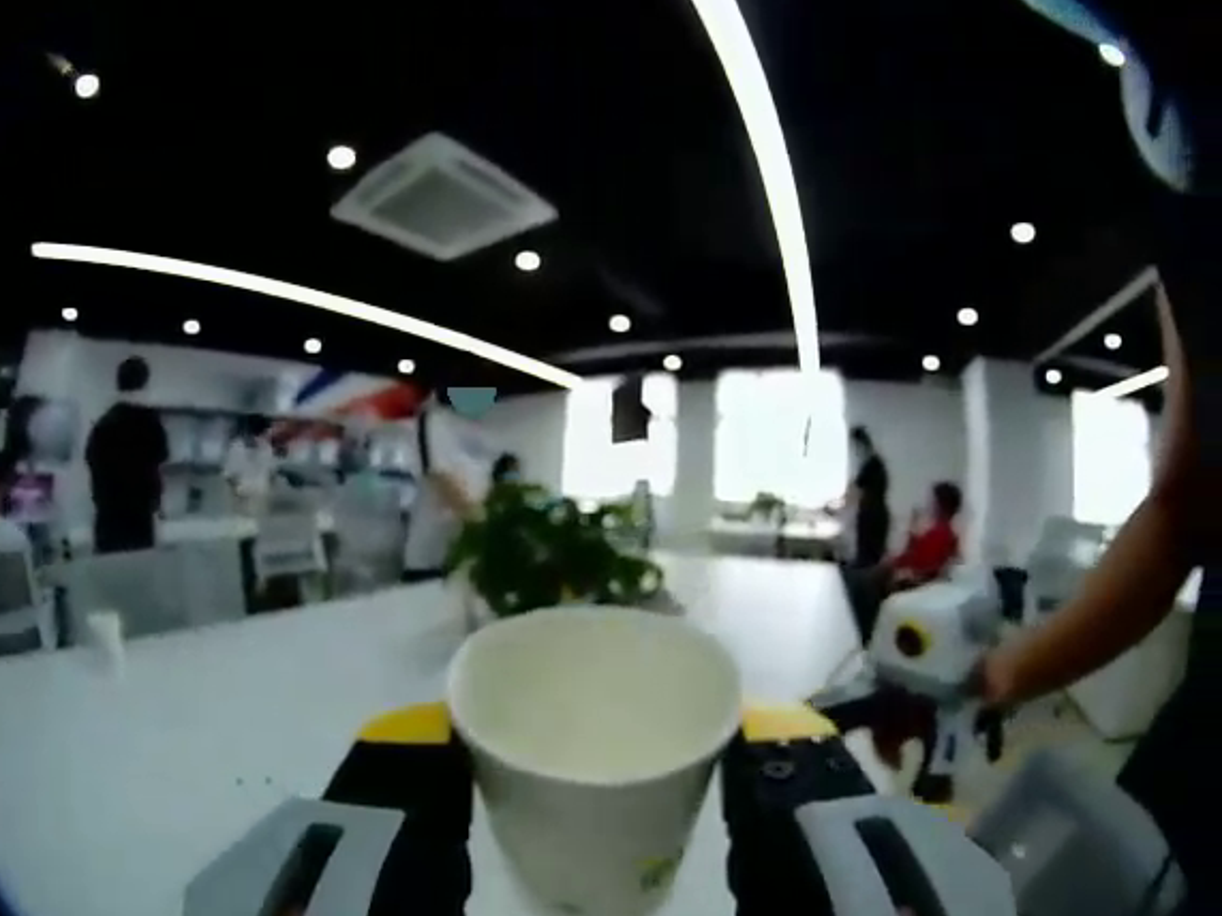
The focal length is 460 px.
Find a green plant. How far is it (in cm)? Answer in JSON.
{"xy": [542, 544], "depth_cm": 71.7}
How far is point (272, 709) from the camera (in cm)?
47.9
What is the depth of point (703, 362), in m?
5.493
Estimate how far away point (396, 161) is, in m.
1.476
